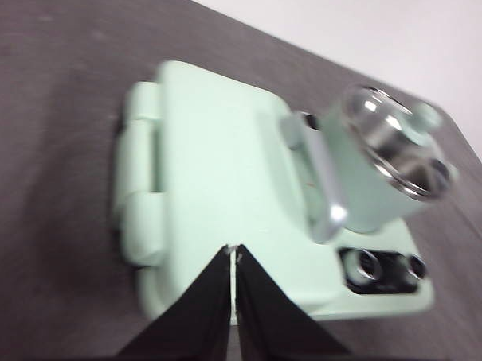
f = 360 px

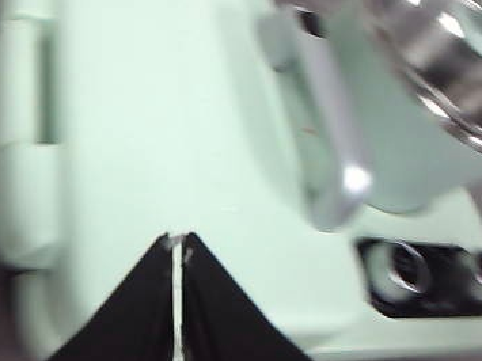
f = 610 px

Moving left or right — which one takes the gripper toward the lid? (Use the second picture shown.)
right
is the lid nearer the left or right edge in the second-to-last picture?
right
